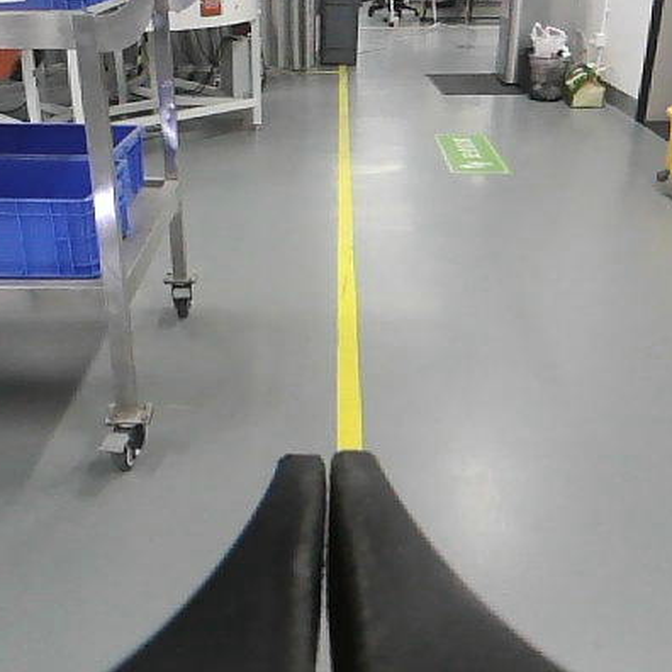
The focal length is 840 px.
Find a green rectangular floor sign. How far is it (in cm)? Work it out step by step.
Position in the image: (470, 153)
Opposite edges: (442, 154), (499, 154)
Apparent size = 499 - 442 = 57 px
Actual size ≈ 28.5 cm
Depth = focal length · actual size / apparent size = 840 · 28.5 / 57 = 420.0 cm
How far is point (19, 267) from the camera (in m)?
1.690
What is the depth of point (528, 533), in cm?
157.4
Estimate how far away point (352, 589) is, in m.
0.088
